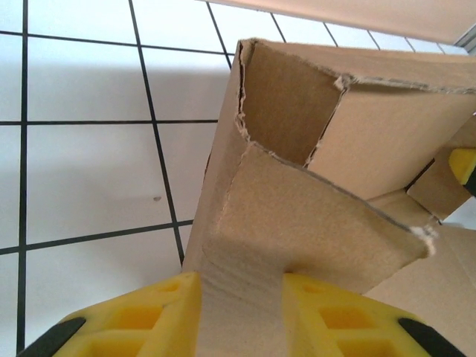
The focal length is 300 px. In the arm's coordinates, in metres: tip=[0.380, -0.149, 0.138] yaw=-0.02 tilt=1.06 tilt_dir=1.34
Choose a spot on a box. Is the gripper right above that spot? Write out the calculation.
Box: at (265, 224)
Spot straight below the gripper: (240, 287)
Gap right in the picture ≈ -0.002 m
Gap up in the picture ≈ 0.011 m
Picture right, in the arm's axes = (cos(yaw), sin(yaw)) = (cos(-0.02), sin(-0.02)) = (1.000, -0.020)
Picture up, in the arm's axes = (-sin(yaw), cos(yaw)) = (0.020, 1.000)
Move = gap right × picture right + gap up × picture up = -0.002 × (1.000, -0.020) + 0.011 × (0.020, 1.000) = (-0.002, 0.011) m
Target = tip + move = (0.380, -0.149) + (-0.002, 0.011) = (0.378, -0.138) m
Length of the move = √((-0.002)² + 0.011²) = 0.011 m
Lined up (within 0.02 m)? 0.011 < 0.02, so yes
